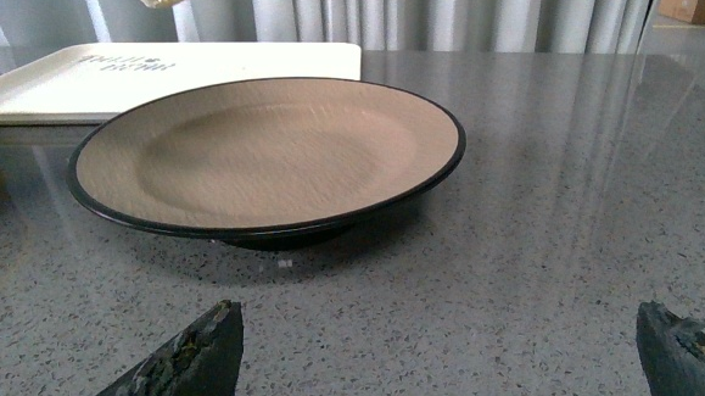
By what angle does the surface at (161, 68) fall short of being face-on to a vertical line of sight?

2°

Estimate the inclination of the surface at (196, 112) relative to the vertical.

56°

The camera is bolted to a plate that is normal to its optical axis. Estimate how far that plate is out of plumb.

29°

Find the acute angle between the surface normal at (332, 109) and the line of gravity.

39°

